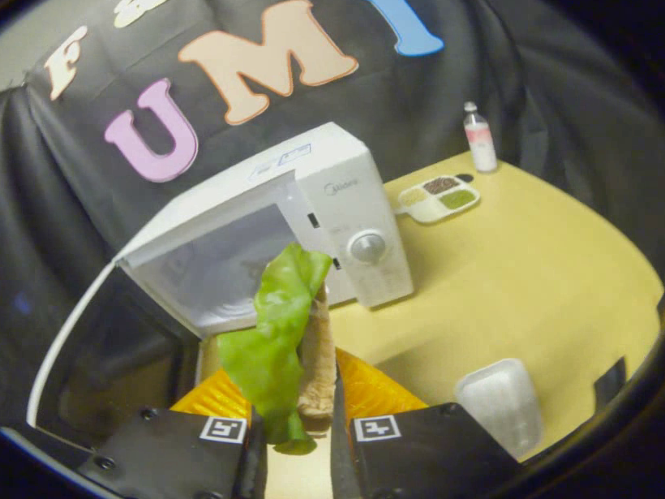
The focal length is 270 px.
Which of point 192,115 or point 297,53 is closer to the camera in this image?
point 297,53

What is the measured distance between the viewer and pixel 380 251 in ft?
1.019

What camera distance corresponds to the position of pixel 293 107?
1.710 ft

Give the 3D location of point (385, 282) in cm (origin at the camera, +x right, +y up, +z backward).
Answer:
(7.2, -5.1, -34.3)

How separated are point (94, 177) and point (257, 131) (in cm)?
59.5

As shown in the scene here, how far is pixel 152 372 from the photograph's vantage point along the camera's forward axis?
262 mm

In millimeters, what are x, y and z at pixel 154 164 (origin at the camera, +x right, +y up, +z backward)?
(-497, 274, -567)

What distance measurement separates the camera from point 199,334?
403 mm

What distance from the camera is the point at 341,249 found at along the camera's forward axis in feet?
1.014

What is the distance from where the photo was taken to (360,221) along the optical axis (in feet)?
0.928

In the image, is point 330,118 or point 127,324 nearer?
point 127,324

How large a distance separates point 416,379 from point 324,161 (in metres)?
0.296

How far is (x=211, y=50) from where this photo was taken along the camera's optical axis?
384mm

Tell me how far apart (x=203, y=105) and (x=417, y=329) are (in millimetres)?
690

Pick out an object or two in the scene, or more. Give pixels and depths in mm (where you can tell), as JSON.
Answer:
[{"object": "bottle", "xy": [479, 137], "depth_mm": 472}, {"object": "divided dish", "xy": [439, 198], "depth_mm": 524}, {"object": "microwave", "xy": [343, 210], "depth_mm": 274}, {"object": "white plastic tub", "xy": [499, 404]}]

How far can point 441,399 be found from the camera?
22.5cm

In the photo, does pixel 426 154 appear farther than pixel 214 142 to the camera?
Yes

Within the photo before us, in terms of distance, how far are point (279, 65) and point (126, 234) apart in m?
0.790
